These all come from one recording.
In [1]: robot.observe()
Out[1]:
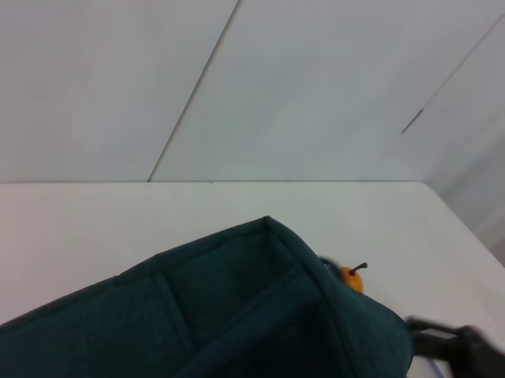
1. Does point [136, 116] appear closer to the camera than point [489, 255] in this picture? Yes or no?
Yes.
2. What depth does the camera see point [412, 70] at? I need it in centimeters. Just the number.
59.9
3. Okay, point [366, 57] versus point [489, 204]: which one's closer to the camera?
point [366, 57]
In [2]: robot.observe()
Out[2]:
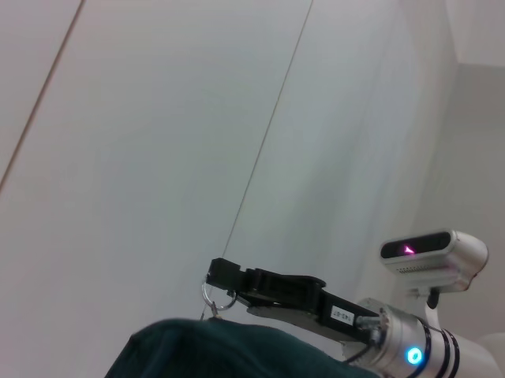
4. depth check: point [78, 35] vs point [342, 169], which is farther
point [342, 169]
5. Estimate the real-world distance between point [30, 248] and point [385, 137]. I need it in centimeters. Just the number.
96.9
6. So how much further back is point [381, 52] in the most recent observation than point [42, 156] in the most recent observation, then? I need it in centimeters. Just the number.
62.9
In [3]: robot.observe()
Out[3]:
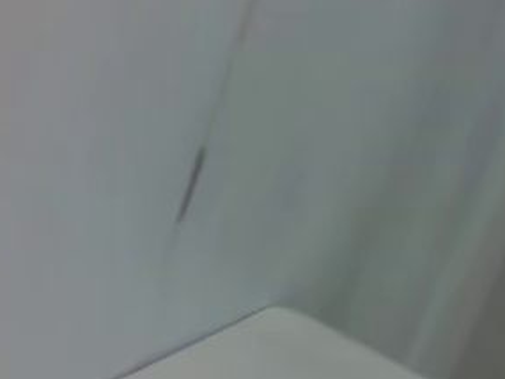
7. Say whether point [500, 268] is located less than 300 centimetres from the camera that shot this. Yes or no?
Yes.
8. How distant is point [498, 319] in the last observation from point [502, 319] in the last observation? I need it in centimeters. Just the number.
0.6
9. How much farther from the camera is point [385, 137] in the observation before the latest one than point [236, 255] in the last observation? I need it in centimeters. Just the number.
50.3
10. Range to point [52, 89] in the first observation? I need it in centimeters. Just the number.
38.6
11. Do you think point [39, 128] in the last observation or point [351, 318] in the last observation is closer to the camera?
point [39, 128] in the last observation
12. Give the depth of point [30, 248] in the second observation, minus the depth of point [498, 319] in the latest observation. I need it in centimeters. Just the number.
-120.5
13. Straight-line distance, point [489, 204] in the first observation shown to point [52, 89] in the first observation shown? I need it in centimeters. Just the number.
117.2
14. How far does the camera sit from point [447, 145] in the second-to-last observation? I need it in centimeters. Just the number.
174.9
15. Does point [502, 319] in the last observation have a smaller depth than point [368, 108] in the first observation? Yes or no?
No.
